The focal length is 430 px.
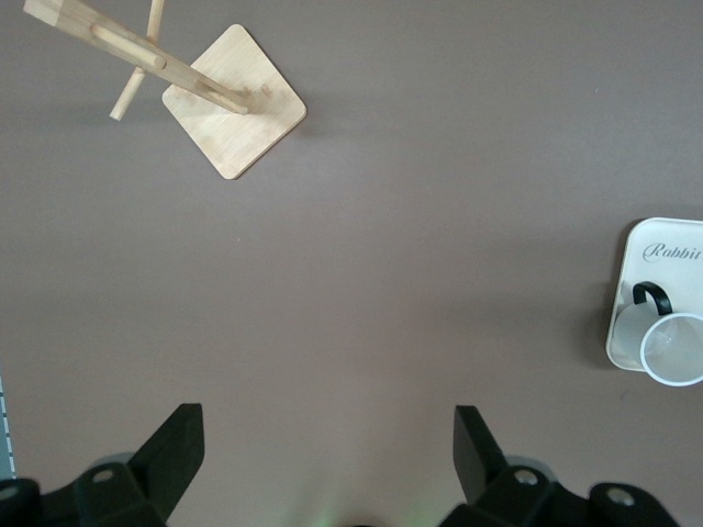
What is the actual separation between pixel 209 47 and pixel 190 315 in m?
0.407

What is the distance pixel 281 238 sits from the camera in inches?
25.53

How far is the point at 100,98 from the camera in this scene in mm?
643

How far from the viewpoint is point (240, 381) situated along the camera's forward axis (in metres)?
0.697

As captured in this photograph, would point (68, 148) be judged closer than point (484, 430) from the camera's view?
No

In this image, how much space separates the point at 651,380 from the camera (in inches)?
24.51

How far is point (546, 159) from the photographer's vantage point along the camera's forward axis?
1.928 ft

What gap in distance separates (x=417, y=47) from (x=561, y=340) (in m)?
0.468

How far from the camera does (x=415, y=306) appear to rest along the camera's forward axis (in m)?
0.643

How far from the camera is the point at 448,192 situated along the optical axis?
610 millimetres

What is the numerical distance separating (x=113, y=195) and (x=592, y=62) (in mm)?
723

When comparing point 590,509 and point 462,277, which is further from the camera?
point 462,277

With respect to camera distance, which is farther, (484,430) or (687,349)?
(687,349)

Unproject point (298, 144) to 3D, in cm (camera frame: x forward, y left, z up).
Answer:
(62.2, 8.3, 18.1)

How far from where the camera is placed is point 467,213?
612mm

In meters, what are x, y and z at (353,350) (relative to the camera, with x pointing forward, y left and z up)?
(0.666, 0.003, -0.129)

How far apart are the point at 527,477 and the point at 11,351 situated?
905 millimetres

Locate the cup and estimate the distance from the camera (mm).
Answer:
(672, 350), 590 mm

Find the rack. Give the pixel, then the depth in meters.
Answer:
(233, 101), 0.540 meters
